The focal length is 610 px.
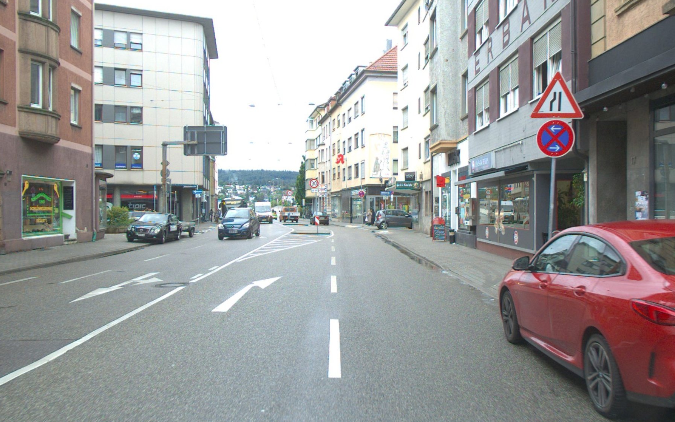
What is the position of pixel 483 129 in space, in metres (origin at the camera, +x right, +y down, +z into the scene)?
(5.07, -2.69, 21.15)

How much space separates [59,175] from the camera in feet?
82.7

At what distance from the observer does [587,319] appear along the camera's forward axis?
516cm

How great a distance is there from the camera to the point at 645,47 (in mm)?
10447

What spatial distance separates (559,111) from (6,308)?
31.1 feet

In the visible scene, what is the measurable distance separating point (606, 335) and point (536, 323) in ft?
6.17

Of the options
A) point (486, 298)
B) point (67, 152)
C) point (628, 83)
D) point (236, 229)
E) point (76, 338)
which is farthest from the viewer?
point (236, 229)

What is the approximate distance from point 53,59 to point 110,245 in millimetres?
8203

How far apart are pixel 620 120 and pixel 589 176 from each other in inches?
51.8

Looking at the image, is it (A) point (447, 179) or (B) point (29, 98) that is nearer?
(B) point (29, 98)

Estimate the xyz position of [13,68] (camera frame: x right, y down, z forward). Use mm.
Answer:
(-11436, -4795, 21505)

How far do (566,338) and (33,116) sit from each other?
2162cm

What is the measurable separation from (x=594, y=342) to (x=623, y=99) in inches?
284

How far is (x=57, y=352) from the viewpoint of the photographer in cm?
652

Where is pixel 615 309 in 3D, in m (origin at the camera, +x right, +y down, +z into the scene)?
(2.12, 0.71, 4.65)

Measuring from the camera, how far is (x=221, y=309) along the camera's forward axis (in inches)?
370

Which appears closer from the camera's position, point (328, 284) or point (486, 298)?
point (486, 298)

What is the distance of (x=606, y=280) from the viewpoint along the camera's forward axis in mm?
4974

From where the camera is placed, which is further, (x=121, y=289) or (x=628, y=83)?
(x=121, y=289)

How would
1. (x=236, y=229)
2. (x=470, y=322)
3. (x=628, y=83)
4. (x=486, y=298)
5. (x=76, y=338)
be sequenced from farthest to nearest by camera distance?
(x=236, y=229)
(x=486, y=298)
(x=628, y=83)
(x=470, y=322)
(x=76, y=338)

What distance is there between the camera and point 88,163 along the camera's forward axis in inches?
1113

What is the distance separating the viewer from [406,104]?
43.0 m

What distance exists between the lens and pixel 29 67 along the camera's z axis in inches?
947
